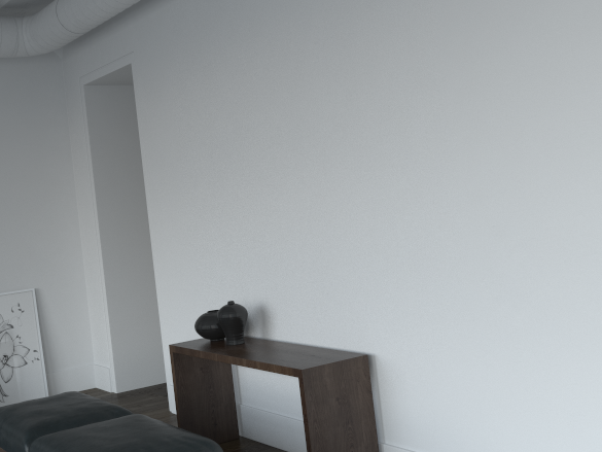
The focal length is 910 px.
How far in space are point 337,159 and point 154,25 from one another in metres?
2.10

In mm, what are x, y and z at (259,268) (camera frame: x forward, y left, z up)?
(5161, 234, -236)

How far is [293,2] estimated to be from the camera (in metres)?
4.60

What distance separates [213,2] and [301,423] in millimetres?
2427

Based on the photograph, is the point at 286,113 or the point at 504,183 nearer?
the point at 504,183

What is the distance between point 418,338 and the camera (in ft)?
13.5

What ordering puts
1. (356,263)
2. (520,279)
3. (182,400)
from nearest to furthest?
(520,279) → (356,263) → (182,400)

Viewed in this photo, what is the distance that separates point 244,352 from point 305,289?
0.45 m

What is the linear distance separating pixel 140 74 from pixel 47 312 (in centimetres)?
226

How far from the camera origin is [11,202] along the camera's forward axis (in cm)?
711

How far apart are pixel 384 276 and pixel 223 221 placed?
1.46 metres

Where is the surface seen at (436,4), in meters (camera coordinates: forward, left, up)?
(3.78, -0.56, 0.91)

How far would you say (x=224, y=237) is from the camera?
215 inches

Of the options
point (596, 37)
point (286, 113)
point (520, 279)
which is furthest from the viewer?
point (286, 113)

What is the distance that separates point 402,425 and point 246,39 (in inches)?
86.7

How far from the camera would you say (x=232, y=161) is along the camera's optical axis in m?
5.28

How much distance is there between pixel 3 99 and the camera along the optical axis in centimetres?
709

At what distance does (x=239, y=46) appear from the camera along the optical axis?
507cm

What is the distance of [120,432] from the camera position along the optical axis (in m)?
3.90

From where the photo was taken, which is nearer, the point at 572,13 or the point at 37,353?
the point at 572,13

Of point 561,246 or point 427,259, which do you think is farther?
point 427,259

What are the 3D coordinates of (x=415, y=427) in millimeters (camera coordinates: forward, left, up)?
(4219, -506, -901)

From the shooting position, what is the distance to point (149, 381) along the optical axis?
7.32 meters
